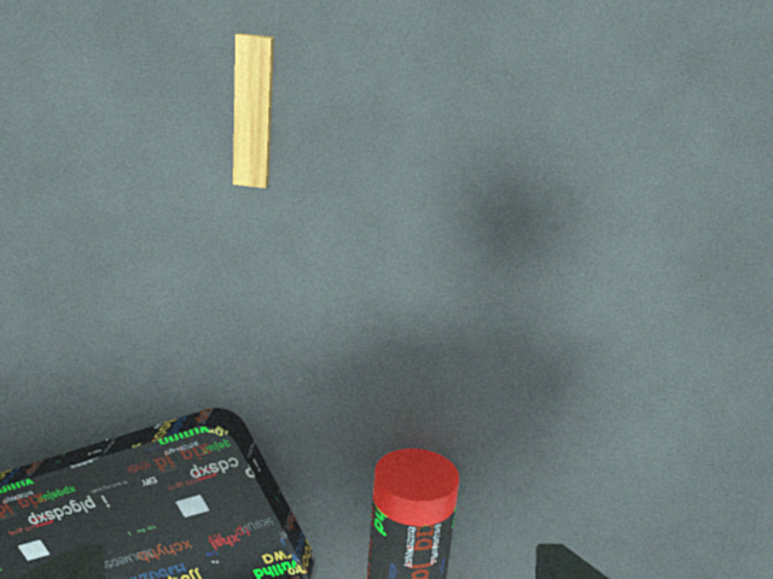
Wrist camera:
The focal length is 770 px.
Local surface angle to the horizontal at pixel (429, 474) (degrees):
90
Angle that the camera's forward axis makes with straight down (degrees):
24
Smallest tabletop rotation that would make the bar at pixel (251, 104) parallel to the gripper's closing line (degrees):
84
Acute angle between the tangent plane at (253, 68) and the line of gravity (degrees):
90
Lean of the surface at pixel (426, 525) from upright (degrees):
70
